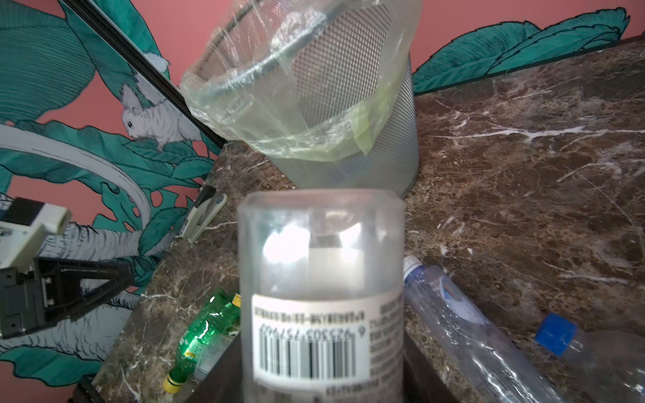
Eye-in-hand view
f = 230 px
Can you tell how far the barcode label seen at (x=309, y=346) is from the camera?
A) 7.5cm
B) 5.2cm
B
Between the white-and-black stapler seen at (x=202, y=216) and the spot at pixel (x=513, y=77), which is nearer the lens?
A) the spot at pixel (x=513, y=77)
B) the white-and-black stapler seen at (x=202, y=216)
A
Depth comparison between the spot at pixel (x=490, y=122) and the spot at pixel (x=267, y=166): which is farther?
A) the spot at pixel (x=490, y=122)
B) the spot at pixel (x=267, y=166)
B
For the log: distance between the white-and-black stapler seen at (x=202, y=216) and the barcode label seen at (x=309, y=346)?
A) 64.8cm
B) 117.0cm
C) 35.8cm
A
Give the range difference of the spot at pixel (x=199, y=165) relative to the spot at pixel (x=179, y=33).
A) 42.2cm
B) 23.3cm
B
what is distance of the spot at pixel (x=302, y=292) to the camera
A) 5.5cm
B) 7.7cm
C) 15.3cm
D) 10.9cm
A
